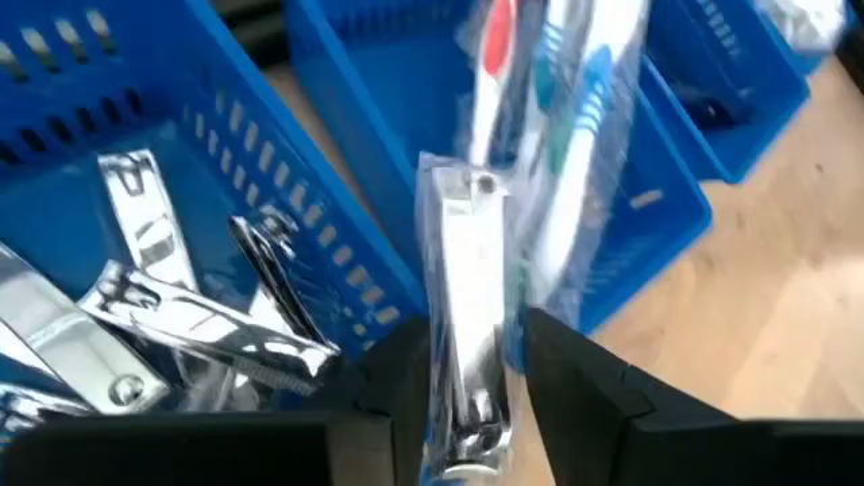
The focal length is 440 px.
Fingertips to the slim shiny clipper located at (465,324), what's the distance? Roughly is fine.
4 mm.
